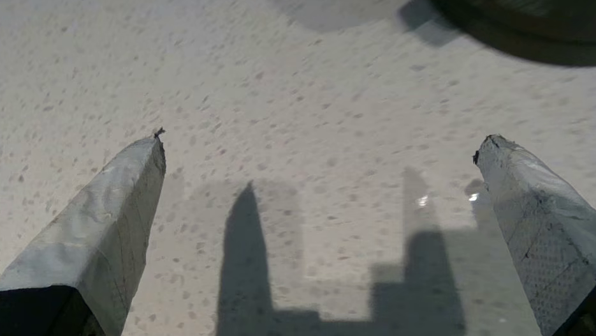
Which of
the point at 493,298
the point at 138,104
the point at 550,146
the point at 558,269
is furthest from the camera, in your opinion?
the point at 138,104

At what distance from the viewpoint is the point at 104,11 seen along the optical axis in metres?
0.250

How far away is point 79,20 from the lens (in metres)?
0.249

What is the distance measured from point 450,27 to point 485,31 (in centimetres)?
1.9

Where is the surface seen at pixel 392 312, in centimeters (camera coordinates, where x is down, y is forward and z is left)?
(5.5, 15.9, -3.6)

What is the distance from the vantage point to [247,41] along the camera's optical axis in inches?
8.94

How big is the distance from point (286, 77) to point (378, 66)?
4.7 centimetres

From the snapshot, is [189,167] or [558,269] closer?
[558,269]

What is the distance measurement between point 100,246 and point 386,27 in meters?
0.186

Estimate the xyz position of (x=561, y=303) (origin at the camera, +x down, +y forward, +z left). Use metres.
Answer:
(0.028, 0.086, -0.054)

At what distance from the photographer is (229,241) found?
178 millimetres

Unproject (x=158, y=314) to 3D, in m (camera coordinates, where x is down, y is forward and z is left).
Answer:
(0.060, 0.168, 0.057)

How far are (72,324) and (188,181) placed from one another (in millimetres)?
124

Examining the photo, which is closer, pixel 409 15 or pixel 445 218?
pixel 445 218

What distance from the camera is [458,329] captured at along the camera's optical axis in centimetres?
15.3

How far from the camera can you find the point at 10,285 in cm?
7.2

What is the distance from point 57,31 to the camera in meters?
0.247

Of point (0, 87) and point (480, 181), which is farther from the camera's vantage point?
point (0, 87)

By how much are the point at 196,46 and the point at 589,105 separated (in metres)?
0.196

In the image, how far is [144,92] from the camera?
0.719 ft

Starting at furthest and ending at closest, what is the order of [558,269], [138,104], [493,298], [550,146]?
[138,104] > [550,146] > [493,298] > [558,269]

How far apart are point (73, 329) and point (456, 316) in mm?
133

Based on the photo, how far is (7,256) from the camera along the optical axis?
187mm
